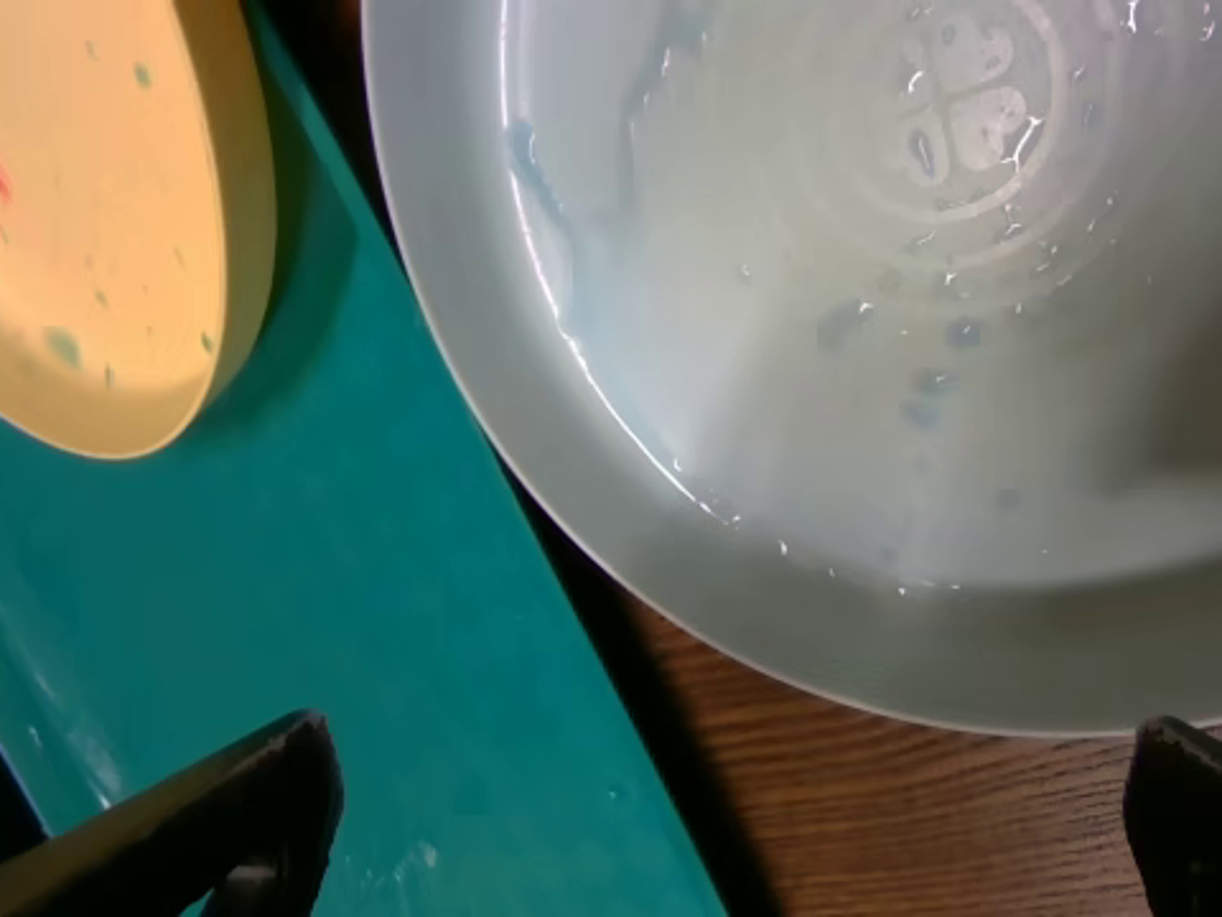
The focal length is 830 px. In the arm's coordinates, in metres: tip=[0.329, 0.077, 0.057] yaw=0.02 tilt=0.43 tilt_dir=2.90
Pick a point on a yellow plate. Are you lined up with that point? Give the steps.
Yellow plate: at (75, 230)
Going straight down, the gripper lands at: (872, 544)
Gap right in the picture ≈ -0.209 m
Gap up in the picture ≈ 0.050 m
Picture right, in the arm's axes = (cos(yaw), sin(yaw)) = (cos(0.02), sin(0.02)) = (1.000, 0.020)
Picture up, in the arm's axes = (-sin(yaw), cos(yaw)) = (-0.020, 1.000)
Move = gap right · picture right + gap up · picture up = -0.209 · (1.000, 0.020) + 0.050 · (-0.020, 1.000) = (-0.210, 0.046) m
Target = tip + move = (0.329, 0.077) + (-0.210, 0.046) = (0.119, 0.123) m
Distance to move = √((-0.210)² + 0.046²) = 0.215 m
Lined up (within 0.02 m)? 0.215 ≥ 0.02, so no
